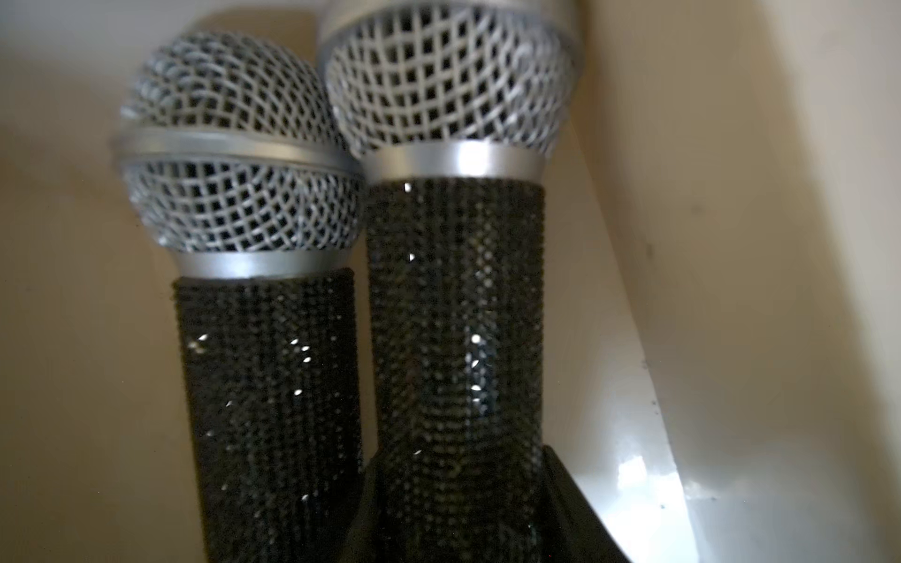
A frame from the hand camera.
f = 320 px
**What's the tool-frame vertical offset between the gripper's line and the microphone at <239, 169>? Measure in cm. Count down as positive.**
-7.8

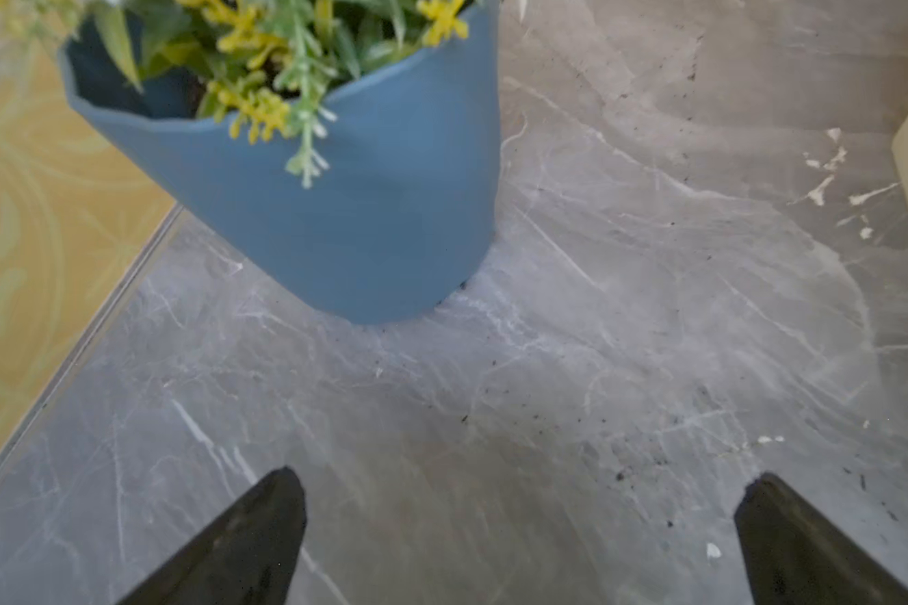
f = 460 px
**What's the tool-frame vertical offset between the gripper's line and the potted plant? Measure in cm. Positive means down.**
-5.7

